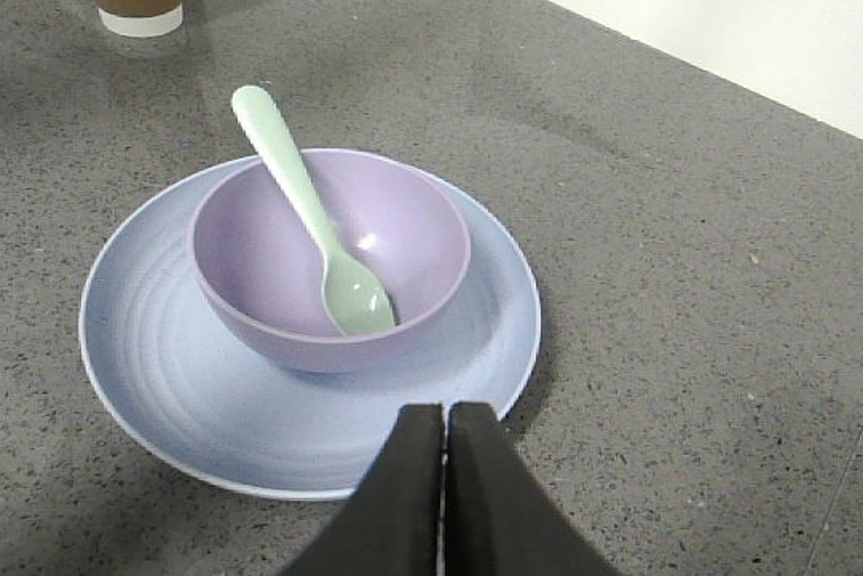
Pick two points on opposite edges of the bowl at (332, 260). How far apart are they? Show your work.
Actual size ≈ 12.4 cm
Edge pixels: (193, 260), (468, 260)
Size in the image = 468 - 193 = 275 px
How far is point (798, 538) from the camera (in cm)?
35.6
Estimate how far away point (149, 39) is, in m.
0.57
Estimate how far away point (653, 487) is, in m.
0.36
